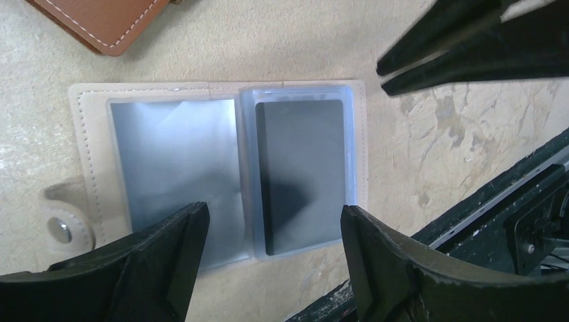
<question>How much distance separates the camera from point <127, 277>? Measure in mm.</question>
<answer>The depth is 74 millimetres.</answer>
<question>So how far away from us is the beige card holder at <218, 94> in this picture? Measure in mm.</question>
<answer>Roughly 153 millimetres from the viewpoint.</answer>
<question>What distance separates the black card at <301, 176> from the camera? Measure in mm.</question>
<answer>The depth is 169 millimetres.</answer>
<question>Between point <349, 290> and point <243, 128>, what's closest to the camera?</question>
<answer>Point <243, 128> is closer.</answer>
